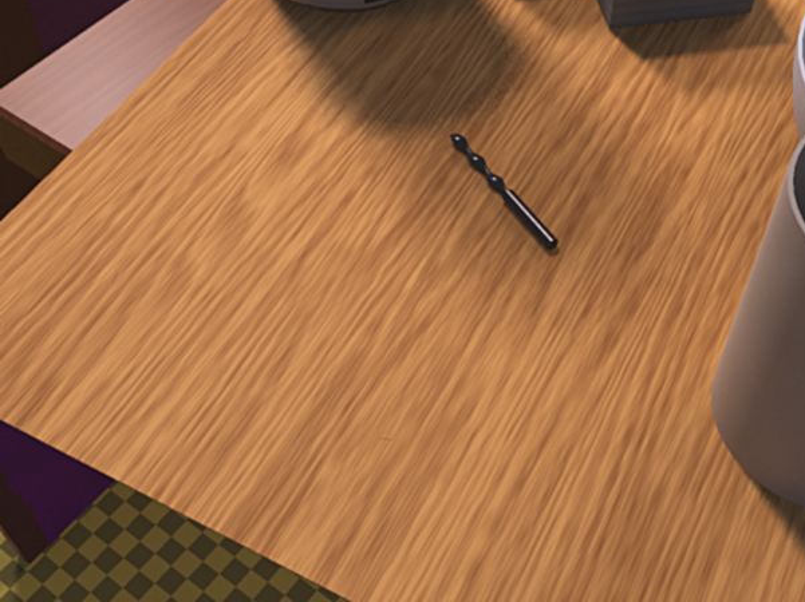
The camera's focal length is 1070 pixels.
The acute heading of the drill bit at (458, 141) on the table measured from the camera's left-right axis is 59 deg.
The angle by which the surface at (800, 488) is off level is 90 deg.
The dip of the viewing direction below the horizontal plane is 53 deg.
